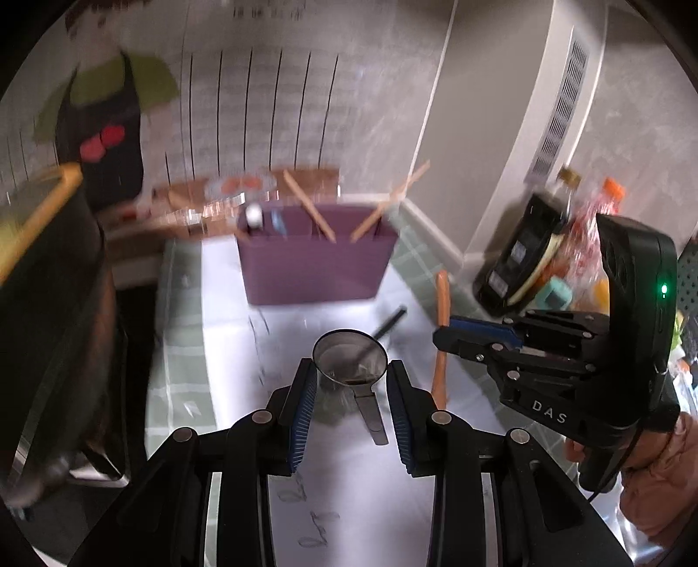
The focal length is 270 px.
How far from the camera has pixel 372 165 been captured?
1.455 feet

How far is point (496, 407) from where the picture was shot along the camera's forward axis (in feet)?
0.917

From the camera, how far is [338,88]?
314 mm

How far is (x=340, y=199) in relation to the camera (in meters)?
0.467

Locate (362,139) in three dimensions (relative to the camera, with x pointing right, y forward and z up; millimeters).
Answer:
(21, 397, 259)

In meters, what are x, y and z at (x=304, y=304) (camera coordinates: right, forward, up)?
(-0.060, 0.349, -0.012)

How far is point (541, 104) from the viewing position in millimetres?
218

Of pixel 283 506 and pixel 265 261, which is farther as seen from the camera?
pixel 265 261

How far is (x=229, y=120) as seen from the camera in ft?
0.954

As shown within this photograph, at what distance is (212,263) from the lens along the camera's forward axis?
14.59 inches

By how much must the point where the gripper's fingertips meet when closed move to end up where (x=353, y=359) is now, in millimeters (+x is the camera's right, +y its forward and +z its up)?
(2, 2, 2)

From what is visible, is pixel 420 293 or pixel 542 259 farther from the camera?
pixel 420 293

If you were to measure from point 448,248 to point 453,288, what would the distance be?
2.66 inches

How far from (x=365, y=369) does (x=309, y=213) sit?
0.252m

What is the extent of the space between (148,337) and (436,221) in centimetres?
48.2

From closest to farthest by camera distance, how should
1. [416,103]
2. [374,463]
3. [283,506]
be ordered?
1. [283,506]
2. [374,463]
3. [416,103]

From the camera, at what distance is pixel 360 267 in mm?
325

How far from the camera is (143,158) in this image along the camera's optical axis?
0.264m

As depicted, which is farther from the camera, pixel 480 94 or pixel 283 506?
pixel 480 94

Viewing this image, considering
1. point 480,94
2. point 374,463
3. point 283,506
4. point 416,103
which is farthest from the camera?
point 416,103

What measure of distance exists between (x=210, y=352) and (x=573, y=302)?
51.8cm

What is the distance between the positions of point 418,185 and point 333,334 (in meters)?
0.429

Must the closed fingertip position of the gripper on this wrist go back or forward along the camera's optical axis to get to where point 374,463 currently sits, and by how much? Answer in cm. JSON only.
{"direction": "forward", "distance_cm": 9.4}

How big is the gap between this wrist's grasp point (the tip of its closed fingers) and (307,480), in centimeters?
15.9

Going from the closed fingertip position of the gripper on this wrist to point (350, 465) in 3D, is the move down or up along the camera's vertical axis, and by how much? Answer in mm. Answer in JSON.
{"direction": "down", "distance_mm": 128}

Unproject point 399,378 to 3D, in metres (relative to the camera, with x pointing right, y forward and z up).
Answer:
(0.020, 0.101, -0.033)

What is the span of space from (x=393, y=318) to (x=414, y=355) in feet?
0.201
